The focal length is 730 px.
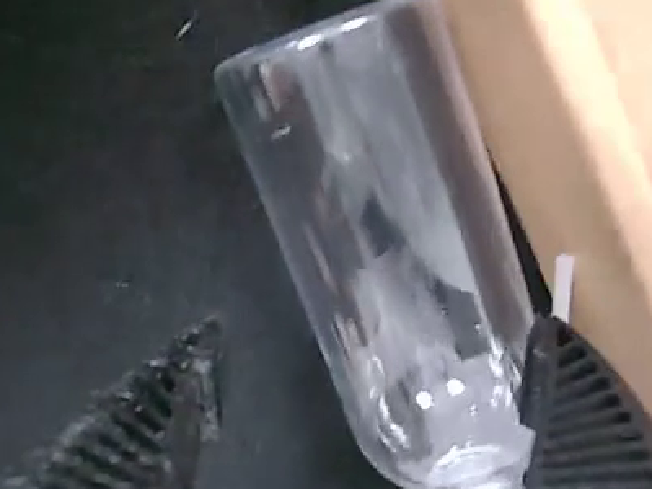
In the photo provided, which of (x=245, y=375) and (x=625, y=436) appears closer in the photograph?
(x=625, y=436)

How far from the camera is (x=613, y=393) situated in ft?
0.339

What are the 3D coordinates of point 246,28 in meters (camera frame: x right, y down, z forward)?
(-0.016, -0.043, 0.146)

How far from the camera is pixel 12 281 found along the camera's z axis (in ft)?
0.497

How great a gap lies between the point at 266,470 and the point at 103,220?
0.068 m

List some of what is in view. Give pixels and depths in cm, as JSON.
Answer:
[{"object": "shallow brown cardboard box", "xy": [599, 79], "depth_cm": 10.8}]

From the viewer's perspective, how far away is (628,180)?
0.111 meters

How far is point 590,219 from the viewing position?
12.3cm

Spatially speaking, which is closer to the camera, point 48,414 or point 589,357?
point 589,357

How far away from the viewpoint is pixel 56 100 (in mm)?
145

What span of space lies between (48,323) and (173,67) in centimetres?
6.0

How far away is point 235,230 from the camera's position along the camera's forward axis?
0.154 meters

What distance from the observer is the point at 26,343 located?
0.508 feet

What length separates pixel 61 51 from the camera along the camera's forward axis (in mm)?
144

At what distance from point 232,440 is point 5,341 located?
53 mm

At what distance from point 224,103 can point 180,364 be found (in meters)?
0.056

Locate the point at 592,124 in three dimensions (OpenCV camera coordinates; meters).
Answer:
(0.039, -0.018, 0.109)
